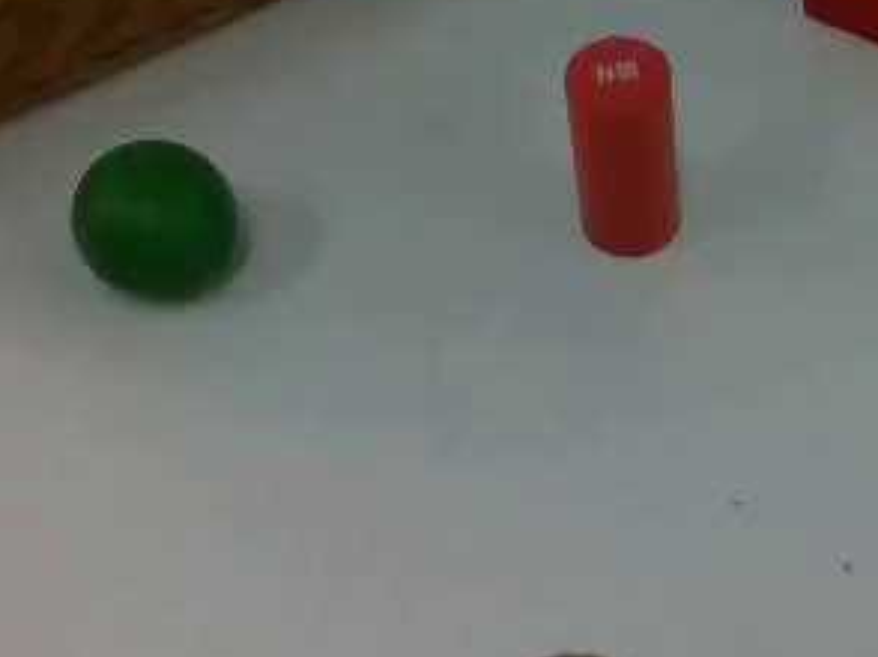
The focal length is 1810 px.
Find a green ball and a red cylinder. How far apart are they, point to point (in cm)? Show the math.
Green ball: at (156, 213), depth ≈ 49.2 cm
Red cylinder: at (613, 79), depth ≈ 48.2 cm
Gap across the image ≈ 12.8 cm
Depth gap = 49.2 - 48.2 = 1.0 cm
Total distance = sqrt(gap across the image^2 + depth gap^2) = sqrt(12.8^2 + 1.0^2) = 12.8 cm
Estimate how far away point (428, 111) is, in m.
0.566
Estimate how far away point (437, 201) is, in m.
0.541
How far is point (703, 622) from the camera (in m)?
0.443
